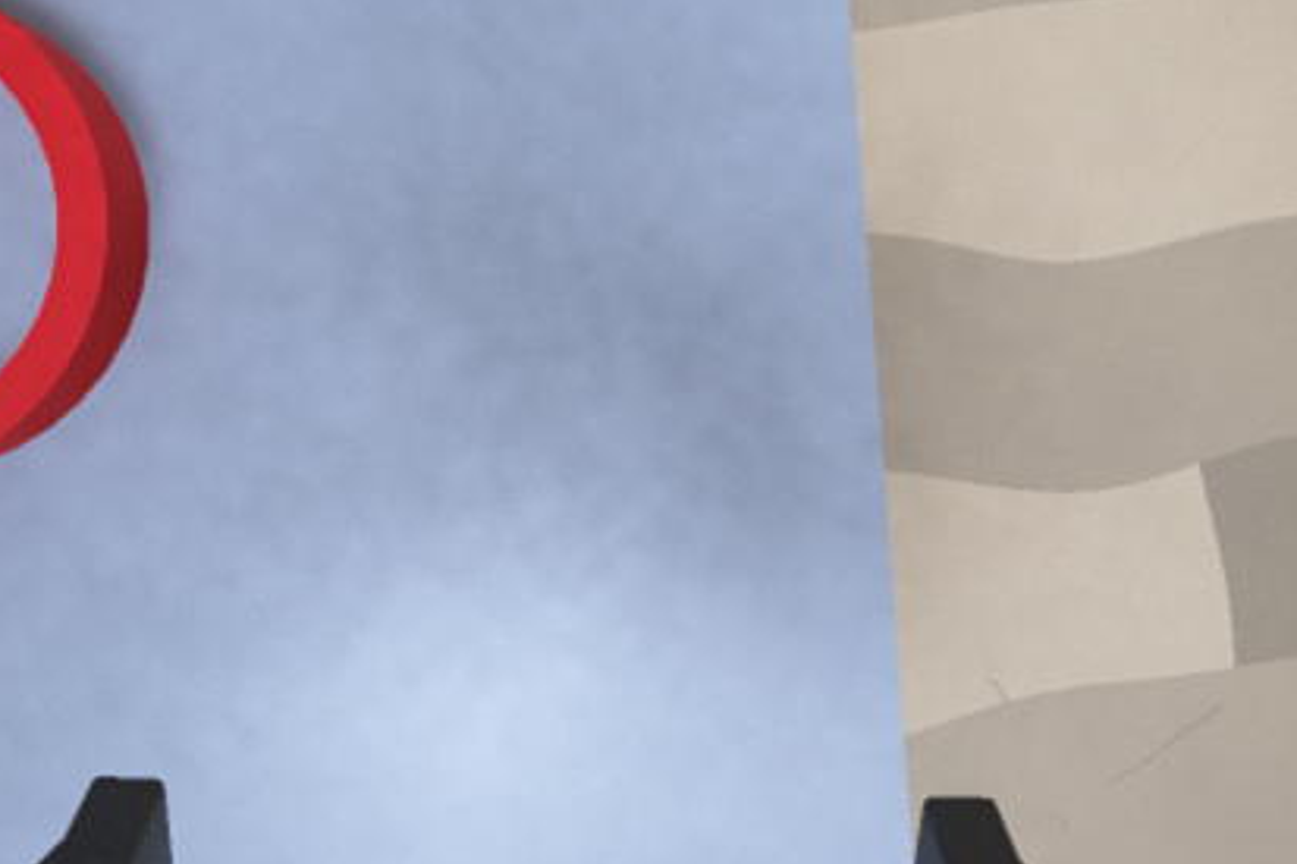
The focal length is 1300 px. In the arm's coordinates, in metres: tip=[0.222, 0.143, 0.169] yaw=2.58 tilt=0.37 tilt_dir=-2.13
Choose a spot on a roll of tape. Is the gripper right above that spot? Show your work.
Roll of tape: at (89, 227)
Where the gripper would land: (552, 557)
Gap right in the picture ≈ -0.083 m
Gap up in the picture ≈ 0.061 m
Picture right, in the arm's axes = (cos(yaw), sin(yaw)) = (cos(2.58), sin(2.58)) = (-0.846, 0.533)
Picture up, in the arm's axes = (-sin(yaw), cos(yaw)) = (-0.533, -0.846)
Move = gap right × picture right + gap up × picture up = -0.083 × (-0.846, 0.533) + 0.061 × (-0.533, -0.846) = (0.038, -0.096) m
New position = tip + move = (0.222, 0.143) + (0.038, -0.096) = (0.260, 0.047) m
Distance to move = √(0.038² + (-0.096)²) = 0.103 m
Lined up (within 0.02 m)? 0.103 ≥ 0.02, so no
